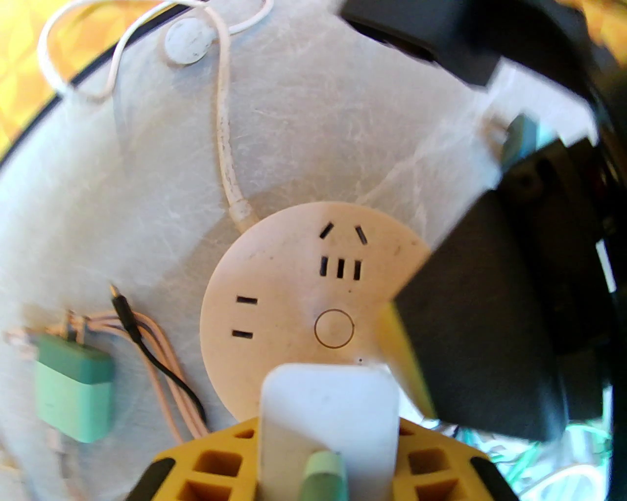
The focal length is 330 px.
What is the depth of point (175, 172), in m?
0.164
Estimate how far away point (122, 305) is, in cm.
13.6
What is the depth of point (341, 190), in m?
0.165
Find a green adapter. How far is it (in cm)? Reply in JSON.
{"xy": [72, 373], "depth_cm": 11.1}
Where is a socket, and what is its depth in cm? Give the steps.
Location: (301, 287)
Opposite edges: (200, 341), (428, 247)
Span in pixels = √((428 − 200)² + (341 − 247)²) = 247 px
Real span ≈ 9.7 cm
Distance = focal length × real span ÷ span in pixels = 330 × 9.7 ÷ 247 = 13.0 cm
